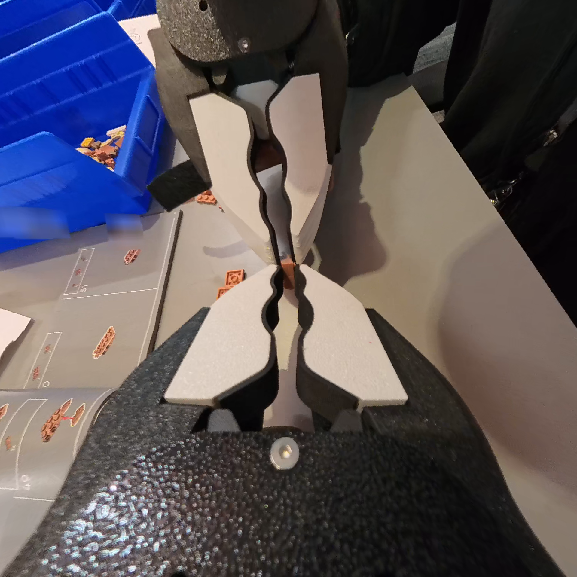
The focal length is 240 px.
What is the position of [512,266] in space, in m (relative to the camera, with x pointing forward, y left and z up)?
(0.161, -0.149, 0.015)

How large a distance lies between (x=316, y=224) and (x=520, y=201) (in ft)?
0.518

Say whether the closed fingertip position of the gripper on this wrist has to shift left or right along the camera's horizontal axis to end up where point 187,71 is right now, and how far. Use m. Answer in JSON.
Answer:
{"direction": "left", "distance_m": 0.048}

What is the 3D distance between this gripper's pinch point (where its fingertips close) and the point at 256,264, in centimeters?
7.5

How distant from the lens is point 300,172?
0.125m

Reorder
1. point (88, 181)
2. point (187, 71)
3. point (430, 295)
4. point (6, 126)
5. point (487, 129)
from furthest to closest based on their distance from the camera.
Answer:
point (6, 126)
point (88, 181)
point (487, 129)
point (430, 295)
point (187, 71)

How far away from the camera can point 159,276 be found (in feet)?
0.752

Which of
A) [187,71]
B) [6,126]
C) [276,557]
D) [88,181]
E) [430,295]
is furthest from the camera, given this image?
[6,126]

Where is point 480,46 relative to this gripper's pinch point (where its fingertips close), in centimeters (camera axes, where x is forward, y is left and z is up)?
(5.9, -16.1, 19.1)

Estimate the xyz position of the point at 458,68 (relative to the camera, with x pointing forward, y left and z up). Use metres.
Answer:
(0.233, -0.163, 0.211)

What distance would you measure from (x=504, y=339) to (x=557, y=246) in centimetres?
7.3

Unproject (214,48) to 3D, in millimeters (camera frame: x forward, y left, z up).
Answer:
(111, 34, 110)

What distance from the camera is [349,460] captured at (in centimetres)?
4.8

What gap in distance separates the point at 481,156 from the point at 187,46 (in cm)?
22.1

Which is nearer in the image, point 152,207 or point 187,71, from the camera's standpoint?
point 187,71

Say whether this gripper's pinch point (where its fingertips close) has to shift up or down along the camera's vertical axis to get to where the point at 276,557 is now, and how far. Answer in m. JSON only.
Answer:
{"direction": "down", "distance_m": 0.052}

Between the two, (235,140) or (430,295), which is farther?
(430,295)

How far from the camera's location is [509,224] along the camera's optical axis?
18.4 centimetres

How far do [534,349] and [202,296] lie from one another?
0.232 metres

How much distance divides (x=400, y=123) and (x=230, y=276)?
22.1cm

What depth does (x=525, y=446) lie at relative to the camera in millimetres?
126

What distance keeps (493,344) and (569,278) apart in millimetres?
67

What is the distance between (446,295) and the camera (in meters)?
0.164

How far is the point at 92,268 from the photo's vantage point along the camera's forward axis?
257mm

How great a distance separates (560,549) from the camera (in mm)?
109

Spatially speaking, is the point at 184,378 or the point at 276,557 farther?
the point at 184,378

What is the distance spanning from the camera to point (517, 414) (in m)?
0.131
